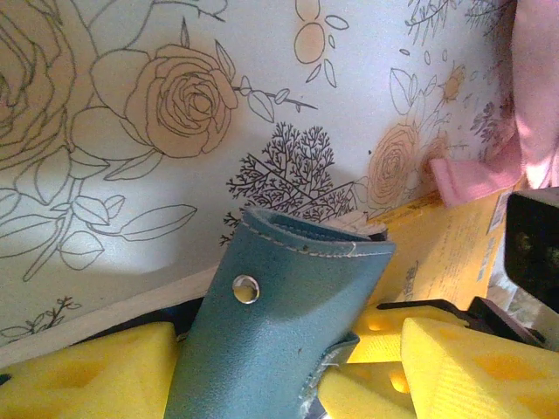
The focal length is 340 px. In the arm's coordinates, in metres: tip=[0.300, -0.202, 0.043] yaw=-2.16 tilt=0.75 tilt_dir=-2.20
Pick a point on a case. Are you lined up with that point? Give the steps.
Case: pixel (279, 305)
Where the gripper would land if lowered vertically: (289, 334)
Gap right in the image ≈ -0.004 m
Gap up in the image ≈ 0.013 m
Image right, in the arm's axes = (cos(yaw), sin(yaw)) = (cos(-2.16), sin(-2.16)) = (-0.556, -0.831)
Image up, in the arm's axes = (-sin(yaw), cos(yaw)) = (0.831, -0.556)
Move = gap right · image right + gap up · image up = -0.004 · (-0.556, -0.831) + 0.013 · (0.831, -0.556) = (0.013, -0.004) m
New position = tip + move = (0.300, -0.202) + (0.013, -0.004) = (0.313, -0.206) m
Length of the move = √(0.013² + (-0.004)²) = 0.014 m
Lined up (within 0.02 m)? 0.014 < 0.02, so yes
